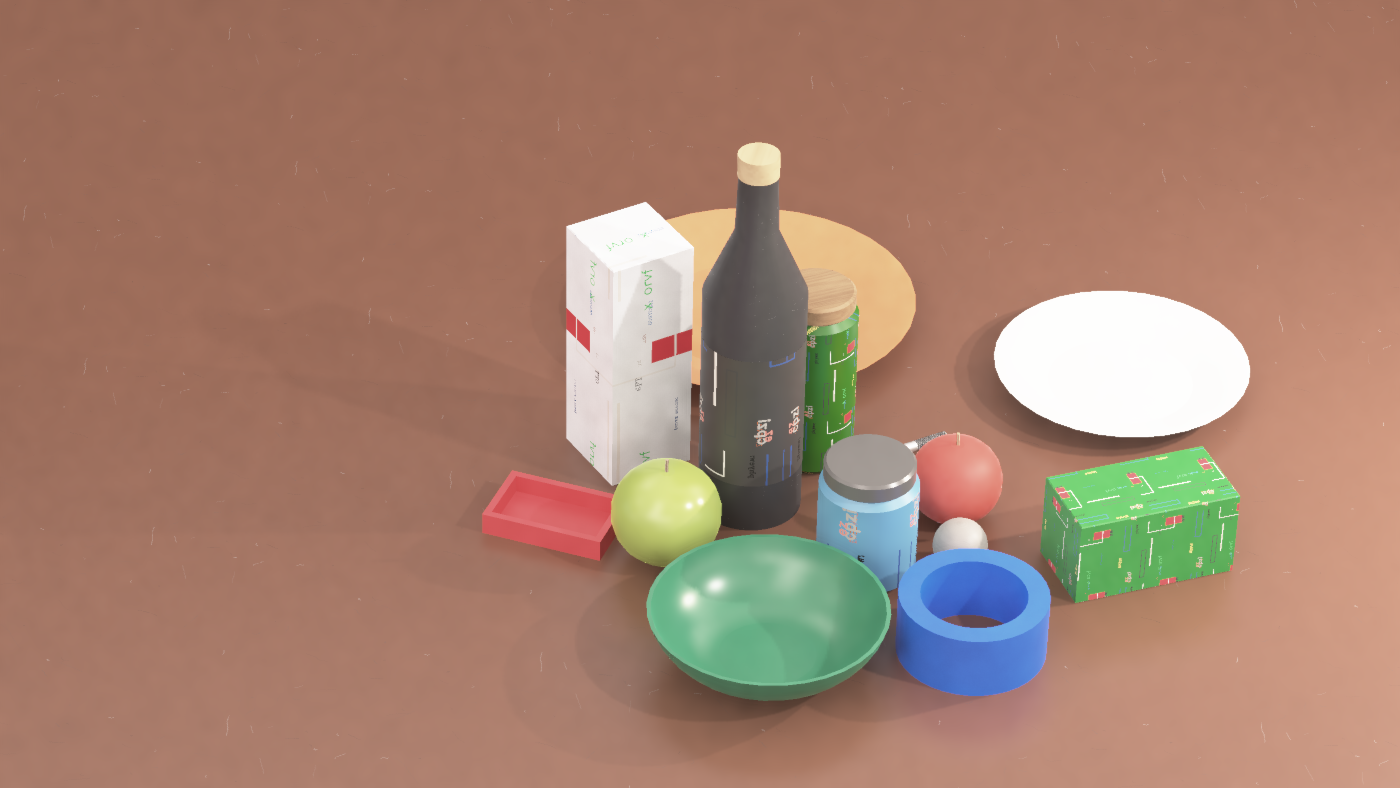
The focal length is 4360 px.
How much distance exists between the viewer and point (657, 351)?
317.8cm

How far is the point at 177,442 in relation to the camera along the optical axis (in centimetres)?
326.2

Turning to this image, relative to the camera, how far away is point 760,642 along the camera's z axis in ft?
10.079

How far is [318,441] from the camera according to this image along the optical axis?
3.266 m

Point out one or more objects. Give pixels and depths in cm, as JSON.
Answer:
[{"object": "bowl", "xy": [768, 615], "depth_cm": 309.6}, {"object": "box", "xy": [1139, 524], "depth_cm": 309.8}]

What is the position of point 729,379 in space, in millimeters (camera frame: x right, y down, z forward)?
(21, -10, 3112)

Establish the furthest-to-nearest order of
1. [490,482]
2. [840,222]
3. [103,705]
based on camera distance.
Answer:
[840,222] > [490,482] > [103,705]

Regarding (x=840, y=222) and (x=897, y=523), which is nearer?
(x=897, y=523)

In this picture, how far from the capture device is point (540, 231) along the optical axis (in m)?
3.504

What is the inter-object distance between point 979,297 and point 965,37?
1.314 ft

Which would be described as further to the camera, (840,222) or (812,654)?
(840,222)

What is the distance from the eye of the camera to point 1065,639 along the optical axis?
3087 mm

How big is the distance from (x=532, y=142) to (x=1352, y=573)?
836 mm

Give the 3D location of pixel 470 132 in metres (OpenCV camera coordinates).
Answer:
(-0.191, -0.218, 3.625)

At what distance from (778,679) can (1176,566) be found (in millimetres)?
312

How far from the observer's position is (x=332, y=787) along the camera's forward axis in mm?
2943

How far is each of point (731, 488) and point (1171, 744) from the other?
0.387 meters

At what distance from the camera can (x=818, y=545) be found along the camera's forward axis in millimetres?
3099
